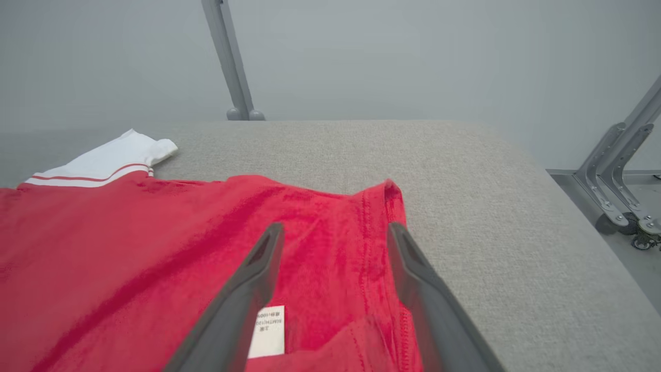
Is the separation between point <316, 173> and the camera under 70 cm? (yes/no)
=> yes
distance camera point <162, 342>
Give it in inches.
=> ~6.2 in
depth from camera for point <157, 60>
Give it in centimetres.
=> ~58.6 cm
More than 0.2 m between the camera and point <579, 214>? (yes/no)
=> yes
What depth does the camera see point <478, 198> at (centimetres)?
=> ~25.3 cm
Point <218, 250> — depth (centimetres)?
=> ~20.0 cm
